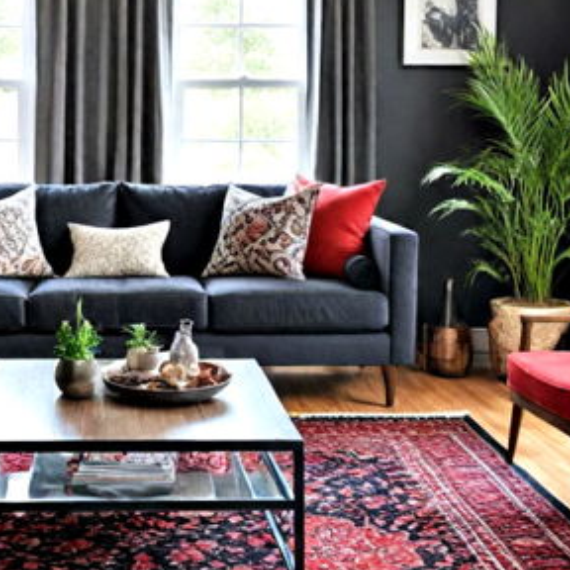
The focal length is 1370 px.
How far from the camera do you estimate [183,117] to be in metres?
7.31

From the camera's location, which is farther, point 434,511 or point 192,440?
point 434,511

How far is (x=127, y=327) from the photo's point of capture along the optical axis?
566 centimetres

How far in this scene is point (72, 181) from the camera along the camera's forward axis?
710cm

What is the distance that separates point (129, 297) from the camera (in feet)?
18.9

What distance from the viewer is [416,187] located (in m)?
7.41

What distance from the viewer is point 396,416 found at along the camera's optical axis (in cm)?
566

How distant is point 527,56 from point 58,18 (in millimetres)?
2484

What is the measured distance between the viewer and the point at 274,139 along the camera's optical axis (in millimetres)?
7372

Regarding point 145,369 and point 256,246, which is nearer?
point 145,369

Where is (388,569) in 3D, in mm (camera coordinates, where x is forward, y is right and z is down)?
(3682, 277, 764)

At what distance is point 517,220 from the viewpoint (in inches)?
276

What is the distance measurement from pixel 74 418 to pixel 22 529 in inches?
20.6

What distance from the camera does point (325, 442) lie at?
5.13m

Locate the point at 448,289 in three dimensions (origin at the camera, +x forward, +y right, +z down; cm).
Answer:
(699, 82, 3)

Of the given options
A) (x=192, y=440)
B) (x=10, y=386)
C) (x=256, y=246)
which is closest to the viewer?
(x=192, y=440)

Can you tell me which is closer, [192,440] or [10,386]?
[192,440]

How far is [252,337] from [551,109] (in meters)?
2.29

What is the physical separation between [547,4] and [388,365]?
253 centimetres

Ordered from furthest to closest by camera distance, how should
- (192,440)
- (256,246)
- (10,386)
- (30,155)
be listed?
(30,155), (256,246), (10,386), (192,440)

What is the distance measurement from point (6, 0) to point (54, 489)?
432 cm

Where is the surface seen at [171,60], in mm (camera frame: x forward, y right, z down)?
(7171, -599, -1174)

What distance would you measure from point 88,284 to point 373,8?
2.32m
